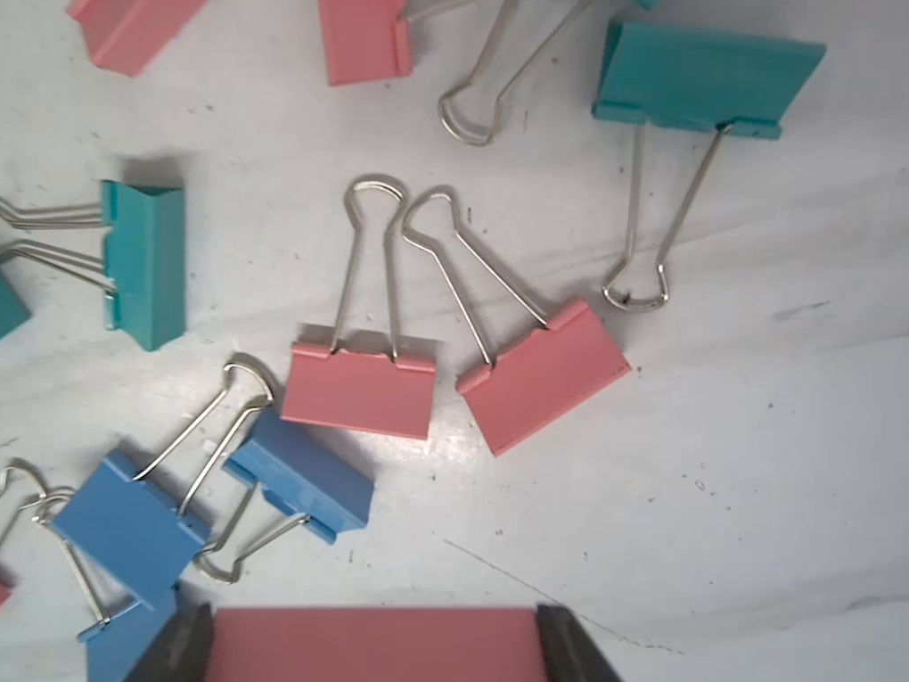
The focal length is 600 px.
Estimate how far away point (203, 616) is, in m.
0.090
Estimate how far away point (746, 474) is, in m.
0.201
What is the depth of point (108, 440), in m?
0.234
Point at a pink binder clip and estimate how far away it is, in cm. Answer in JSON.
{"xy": [351, 390], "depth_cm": 20.1}
